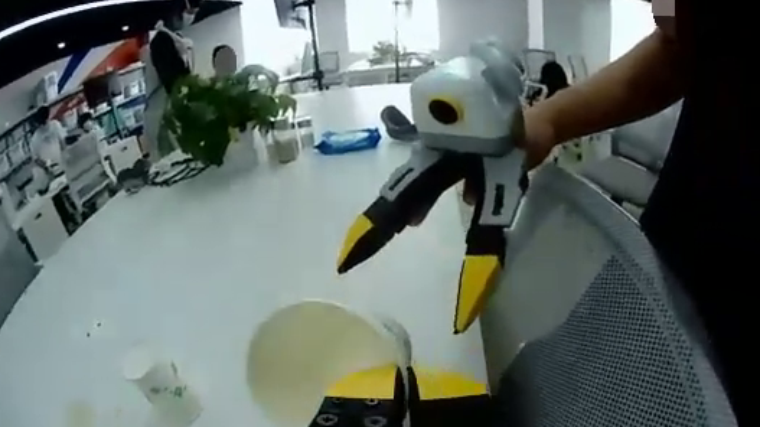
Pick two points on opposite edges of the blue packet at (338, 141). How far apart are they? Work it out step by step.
Actual size ≈ 17.6 cm
Edge pixels: (316, 144), (379, 138)
Size in the image = sqrt((379 - 316)^2 + (144 - 138)^2) = 63 px
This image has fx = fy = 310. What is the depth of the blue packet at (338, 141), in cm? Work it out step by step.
Distance = focal length * actual size / size in the image = 310 * 17.6 / 63 = 86.6 cm
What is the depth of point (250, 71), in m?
0.670
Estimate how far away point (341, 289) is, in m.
0.385
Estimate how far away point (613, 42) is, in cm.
360.1
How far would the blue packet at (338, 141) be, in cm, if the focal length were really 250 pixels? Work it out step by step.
Distance = focal length * actual size / size in the image = 250 * 17.6 / 63 = 69.8 cm
